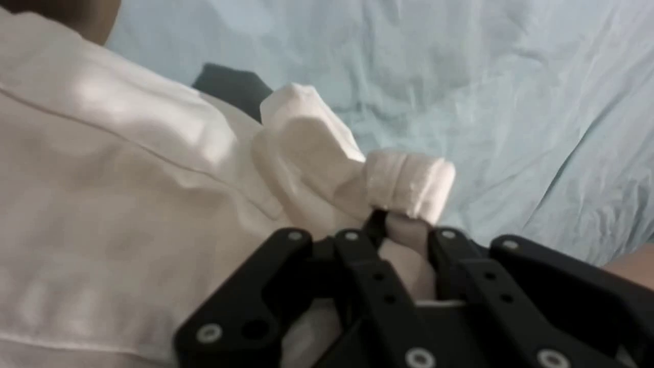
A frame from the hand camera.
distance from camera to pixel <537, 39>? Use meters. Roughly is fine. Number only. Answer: 0.47
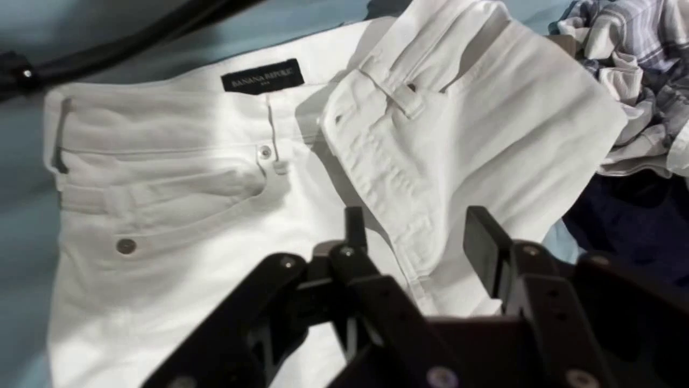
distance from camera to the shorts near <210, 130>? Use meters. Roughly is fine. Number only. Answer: 0.26
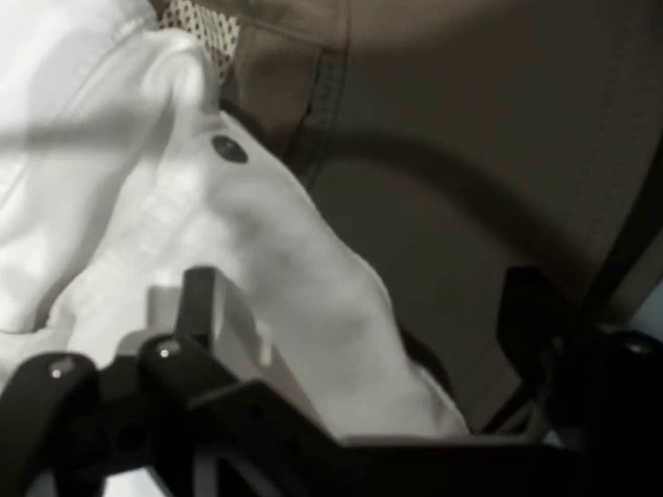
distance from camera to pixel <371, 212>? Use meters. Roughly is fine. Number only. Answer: 0.18
